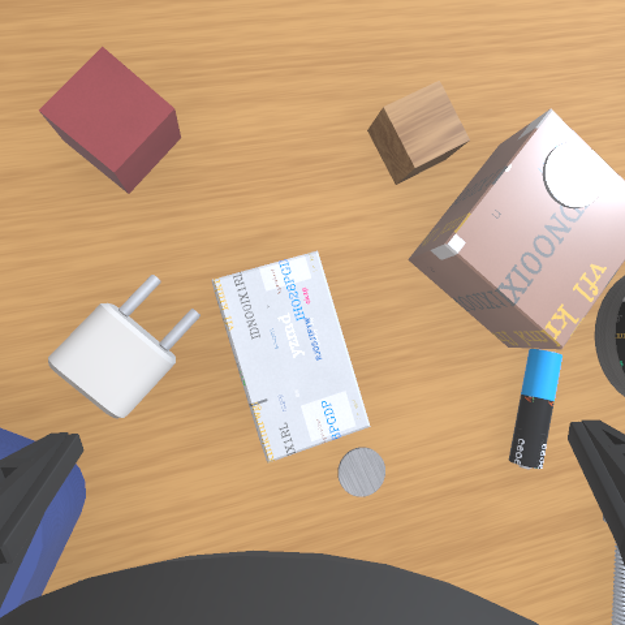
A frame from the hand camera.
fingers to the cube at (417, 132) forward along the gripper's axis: 0.151 meters
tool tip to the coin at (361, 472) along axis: 0.100 meters
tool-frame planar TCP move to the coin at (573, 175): right: 0.086 meters, then up: 0.013 meters
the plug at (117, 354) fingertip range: 0.123 meters
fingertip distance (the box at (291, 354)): 0.085 meters
